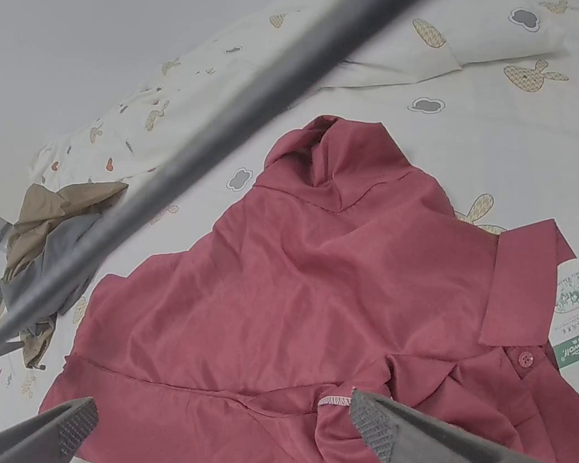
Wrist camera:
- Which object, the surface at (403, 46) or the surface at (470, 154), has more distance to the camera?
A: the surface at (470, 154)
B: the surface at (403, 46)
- B
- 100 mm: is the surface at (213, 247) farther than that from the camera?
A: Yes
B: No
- A
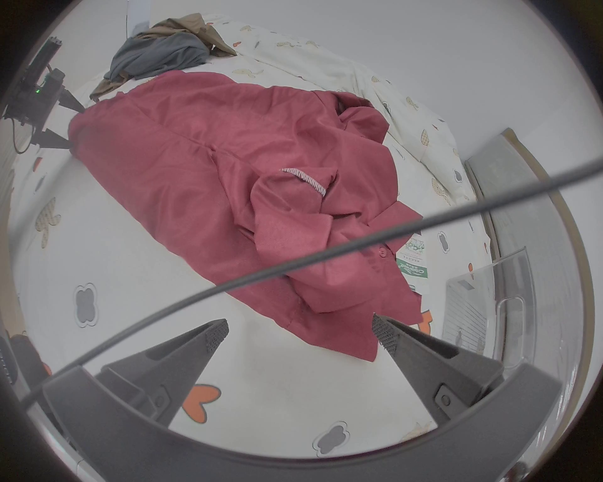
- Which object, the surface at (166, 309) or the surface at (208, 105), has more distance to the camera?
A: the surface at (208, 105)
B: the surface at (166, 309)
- A
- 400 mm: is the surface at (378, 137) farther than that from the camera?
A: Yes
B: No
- B
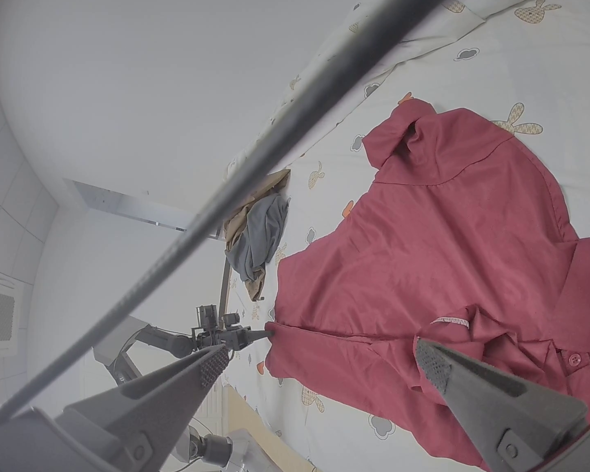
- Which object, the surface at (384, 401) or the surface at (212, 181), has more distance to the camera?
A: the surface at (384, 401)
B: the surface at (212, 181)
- B
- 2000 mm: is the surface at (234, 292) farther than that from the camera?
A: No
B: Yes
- A
